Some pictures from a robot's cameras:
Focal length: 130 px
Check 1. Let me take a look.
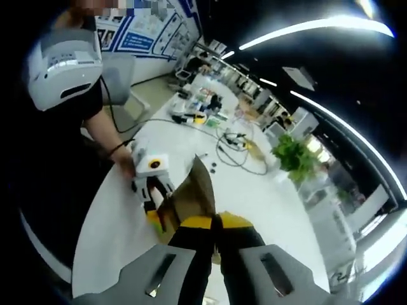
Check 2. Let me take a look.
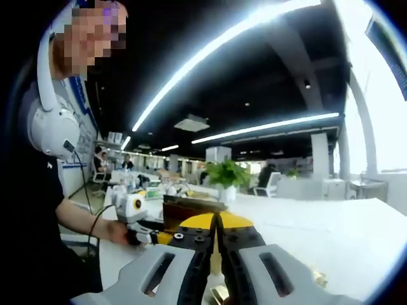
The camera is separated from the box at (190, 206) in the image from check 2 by 230 millimetres.
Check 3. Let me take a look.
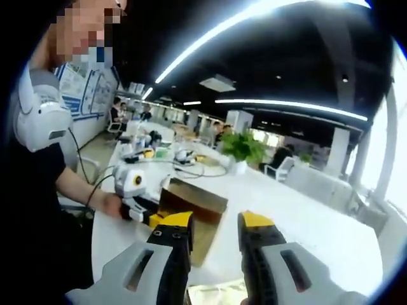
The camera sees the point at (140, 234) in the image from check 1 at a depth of 239 millimetres.
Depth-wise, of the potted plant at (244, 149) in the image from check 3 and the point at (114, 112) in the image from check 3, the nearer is the potted plant at (244, 149) in the image from check 3.
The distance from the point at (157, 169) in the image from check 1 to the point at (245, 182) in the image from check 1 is 484 millimetres.
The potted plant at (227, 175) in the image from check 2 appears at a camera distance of 970 millimetres.
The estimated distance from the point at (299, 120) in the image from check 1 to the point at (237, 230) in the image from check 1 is 5769 millimetres.
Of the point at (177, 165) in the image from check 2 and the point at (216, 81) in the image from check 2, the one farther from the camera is the point at (177, 165) in the image from check 2.
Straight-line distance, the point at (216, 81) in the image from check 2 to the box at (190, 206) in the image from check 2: 2856 millimetres.
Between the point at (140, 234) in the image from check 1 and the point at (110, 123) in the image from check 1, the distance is 343 millimetres.
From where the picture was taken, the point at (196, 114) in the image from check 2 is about 3888 millimetres away.
